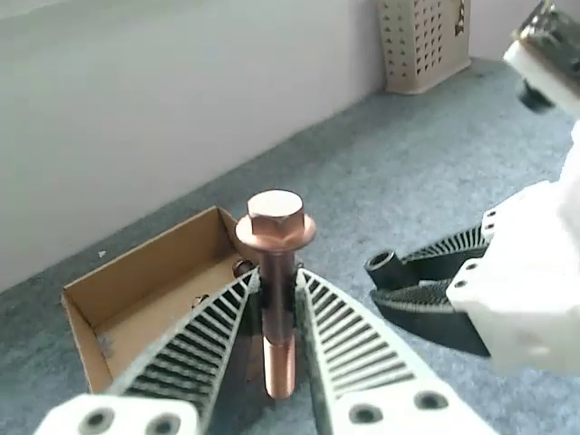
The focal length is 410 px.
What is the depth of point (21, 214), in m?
0.431
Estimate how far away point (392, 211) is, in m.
0.413
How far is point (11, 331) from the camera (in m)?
0.386
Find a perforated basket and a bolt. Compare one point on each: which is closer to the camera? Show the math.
Perforated basket: at (426, 40), depth ~ 58.5 cm
Bolt: at (275, 300), depth ~ 11.7 cm
Depths: 11.7 < 58.5
Closer to the camera: bolt
